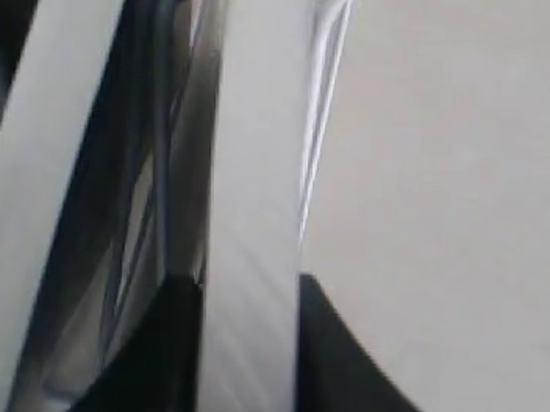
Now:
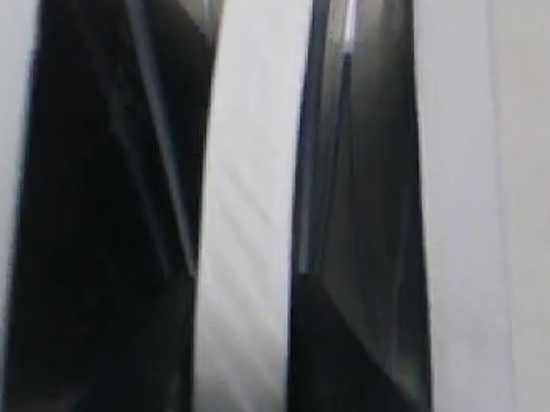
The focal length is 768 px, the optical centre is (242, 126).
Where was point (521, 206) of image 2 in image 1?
[410, 233]
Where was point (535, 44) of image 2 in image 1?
[439, 74]
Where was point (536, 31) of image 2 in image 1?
[442, 62]
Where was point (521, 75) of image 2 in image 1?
[423, 103]
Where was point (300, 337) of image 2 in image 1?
on the gripper
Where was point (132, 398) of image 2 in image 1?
on the gripper
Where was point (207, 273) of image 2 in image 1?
moved
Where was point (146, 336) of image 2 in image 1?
on the gripper
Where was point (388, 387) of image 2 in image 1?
on the gripper
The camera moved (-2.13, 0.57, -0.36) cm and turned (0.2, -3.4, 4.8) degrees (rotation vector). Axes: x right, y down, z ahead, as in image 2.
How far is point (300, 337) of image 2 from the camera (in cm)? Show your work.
Same point in image 1: it moves with the camera, so can't triangulate
Depth ≈ 9.6 cm
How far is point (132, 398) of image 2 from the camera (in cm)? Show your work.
Same point in image 1: it moves with the camera, so can't triangulate
Depth ≈ 8.1 cm
